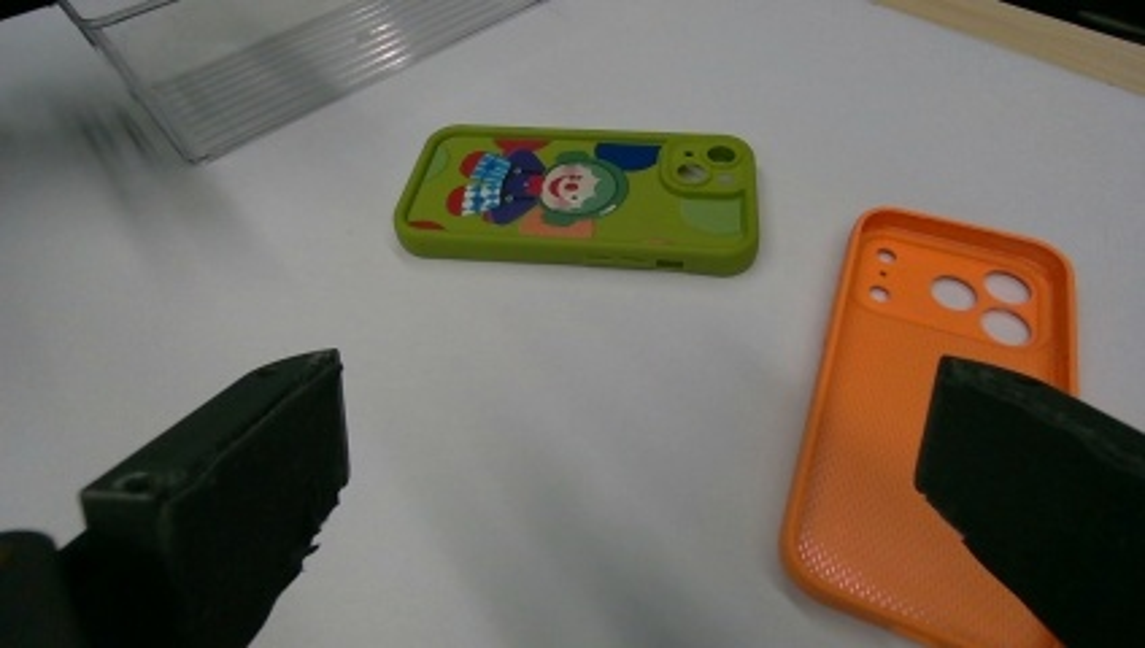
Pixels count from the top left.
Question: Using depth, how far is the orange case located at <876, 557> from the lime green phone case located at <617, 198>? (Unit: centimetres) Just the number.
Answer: 16

